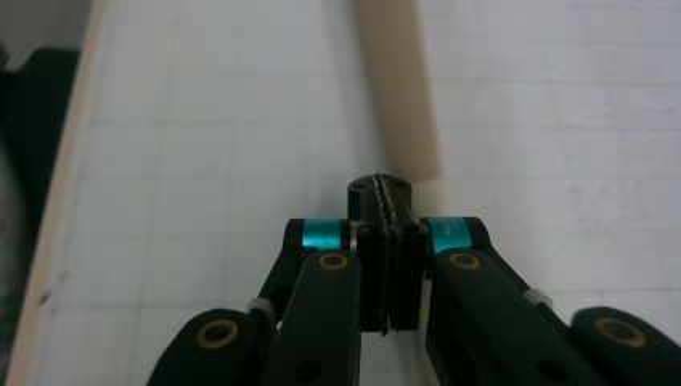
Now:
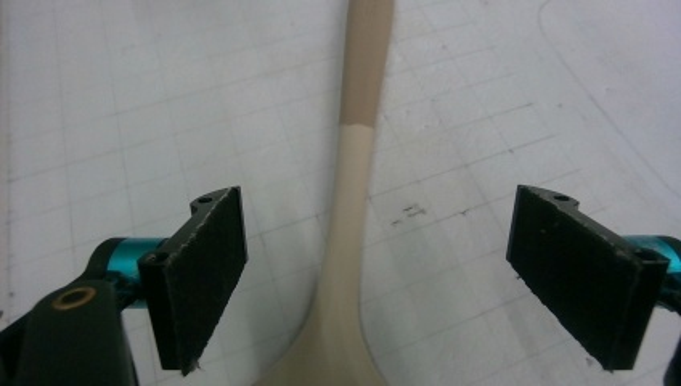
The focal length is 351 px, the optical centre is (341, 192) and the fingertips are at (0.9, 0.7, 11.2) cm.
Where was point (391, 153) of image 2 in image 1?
[571, 239]
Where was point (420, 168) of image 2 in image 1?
[605, 273]
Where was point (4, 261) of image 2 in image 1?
[63, 231]
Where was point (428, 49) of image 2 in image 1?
[646, 107]
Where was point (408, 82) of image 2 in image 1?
[611, 147]
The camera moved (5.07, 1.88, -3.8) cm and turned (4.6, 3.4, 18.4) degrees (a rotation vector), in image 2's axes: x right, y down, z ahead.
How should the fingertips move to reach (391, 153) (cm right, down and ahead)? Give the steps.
Match in image 1: (571, 239)
Lens distortion: small
Without the rotation = (571, 239) rotated by (-4.6, -3.4, -18.4) degrees = (551, 195)
Disparity in x = 551 - 391 = 160 px
Pixels from centre = 551 - 341 = 210 px
Depth = (focal length * move right - pixels from centre * move ahead) / disparity = (351 * 5.07 - 210 * (-3.8)) / 160 = (1779.57 - (-798)) / 160 = 2577.57 / 160 = 16.1 cm
Right of the camera = (x - centre x) * depth / focal length = (391 - 341) * 16.1 / 351 = 2.3 cm
Down from the camera = (y - centre y) * depth / focal length = (153 - 192) * 16.1 / 351 = -1.8 cm
Offset = (right, down, depth) - fingertips = (2.3, -1.8, 16.1) - (0.9, 0.7, 11.2) = (1.4, -2.5, 4.9) cm
Between the fingers? no
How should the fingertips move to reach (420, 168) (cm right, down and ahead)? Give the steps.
Match in image 1: (605, 273)
Lens distortion: small
Without the rotation = (605, 273) rotated by (-4.6, -3.4, -18.4) degrees = (593, 216)
Disparity in x = 593 - 420 = 173 px
Pixels from centre = 593 - 341 = 252 px
Depth = (focal length * move right - pixels from centre * move ahead) / disparity = (351 * 5.07 - 252 * (-3.8)) / 173 = (1779.57 - (-957.6)) / 173 = 2737.17 / 173 = 15.8 cm
Right of the camera = (x - centre x) * depth / focal length = (420 - 341) * 15.8 / 351 = 3.6 cm
Down from the camera = (y - centre y) * depth / focal length = (168 - 192) * 15.8 / 351 = -1.1 cm
Offset = (right, down, depth) - fingertips = (3.6, -1.1, 15.8) - (0.9, 0.7, 11.2) = (2.7, -1.8, 4.6) cm
Between the fingers? no
